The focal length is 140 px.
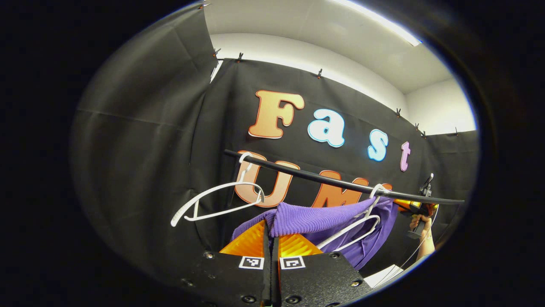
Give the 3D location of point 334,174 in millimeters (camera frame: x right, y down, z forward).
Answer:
(325, 125, 659)

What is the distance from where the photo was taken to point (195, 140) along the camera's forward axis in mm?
654

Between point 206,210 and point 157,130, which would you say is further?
point 206,210

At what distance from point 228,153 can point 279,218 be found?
11.82 inches

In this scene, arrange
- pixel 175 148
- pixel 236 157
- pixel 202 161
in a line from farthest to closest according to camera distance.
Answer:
pixel 202 161 > pixel 175 148 > pixel 236 157

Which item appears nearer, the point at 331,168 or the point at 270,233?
the point at 270,233

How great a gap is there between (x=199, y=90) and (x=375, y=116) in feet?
3.612

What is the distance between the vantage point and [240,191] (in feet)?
2.138

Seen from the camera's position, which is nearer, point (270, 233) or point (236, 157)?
point (270, 233)

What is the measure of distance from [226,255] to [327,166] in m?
0.687

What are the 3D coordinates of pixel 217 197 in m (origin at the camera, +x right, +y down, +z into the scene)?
(-0.319, 0.285, 0.703)

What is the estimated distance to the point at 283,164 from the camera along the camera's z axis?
25.63 inches

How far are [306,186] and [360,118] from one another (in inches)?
22.80

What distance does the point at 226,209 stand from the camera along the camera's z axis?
1.150 feet

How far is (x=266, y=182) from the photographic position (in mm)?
661

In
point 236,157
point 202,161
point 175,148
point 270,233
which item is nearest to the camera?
point 270,233

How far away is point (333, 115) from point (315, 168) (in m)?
0.349

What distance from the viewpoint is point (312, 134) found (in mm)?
679

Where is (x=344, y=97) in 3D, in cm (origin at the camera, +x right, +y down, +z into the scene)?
(45.2, -39.9, 70.9)

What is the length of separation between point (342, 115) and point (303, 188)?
51.7cm

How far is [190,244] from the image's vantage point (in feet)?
1.873

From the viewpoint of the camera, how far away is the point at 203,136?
2.164ft

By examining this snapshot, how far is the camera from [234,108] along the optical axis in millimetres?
674
